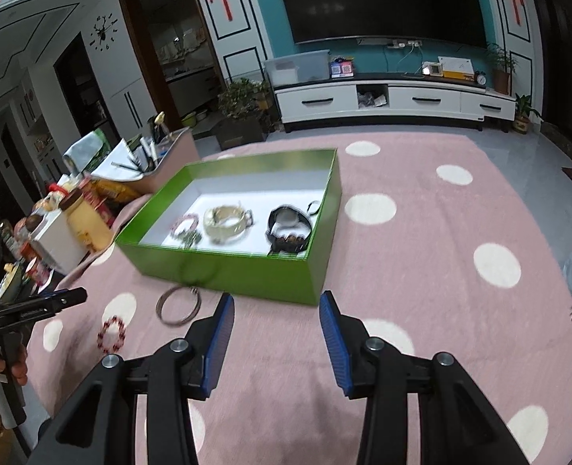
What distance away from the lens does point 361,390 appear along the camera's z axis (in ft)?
0.20

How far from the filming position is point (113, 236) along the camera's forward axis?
0.42 meters

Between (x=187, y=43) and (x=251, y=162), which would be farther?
(x=187, y=43)

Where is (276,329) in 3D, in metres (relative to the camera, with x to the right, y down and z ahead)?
(-0.009, 0.094, 0.225)

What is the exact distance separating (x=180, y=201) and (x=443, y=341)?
434 millimetres

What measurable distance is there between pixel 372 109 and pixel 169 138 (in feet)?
5.10

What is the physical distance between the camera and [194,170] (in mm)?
419

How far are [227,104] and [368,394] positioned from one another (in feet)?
7.03

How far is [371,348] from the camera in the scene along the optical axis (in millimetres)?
74

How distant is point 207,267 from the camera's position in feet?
0.78

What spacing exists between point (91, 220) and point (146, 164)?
0.20m

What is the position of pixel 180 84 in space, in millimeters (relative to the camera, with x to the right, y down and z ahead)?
(-1401, -1997, 2625)

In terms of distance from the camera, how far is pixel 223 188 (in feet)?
1.41

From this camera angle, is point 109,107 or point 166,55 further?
point 166,55

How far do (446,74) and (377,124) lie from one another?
0.82 m

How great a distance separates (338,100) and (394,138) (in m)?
1.37

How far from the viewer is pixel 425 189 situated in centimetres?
33.2

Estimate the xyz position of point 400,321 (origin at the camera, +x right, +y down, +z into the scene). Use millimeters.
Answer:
(107, 83, 200)

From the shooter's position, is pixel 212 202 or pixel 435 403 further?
pixel 212 202

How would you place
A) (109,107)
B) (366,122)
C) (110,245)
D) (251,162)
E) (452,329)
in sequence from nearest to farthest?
1. (452,329)
2. (251,162)
3. (110,245)
4. (366,122)
5. (109,107)

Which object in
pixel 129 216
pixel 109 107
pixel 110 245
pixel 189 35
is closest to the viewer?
pixel 110 245

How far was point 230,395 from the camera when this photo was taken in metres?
0.18

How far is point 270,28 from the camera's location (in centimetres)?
148.8
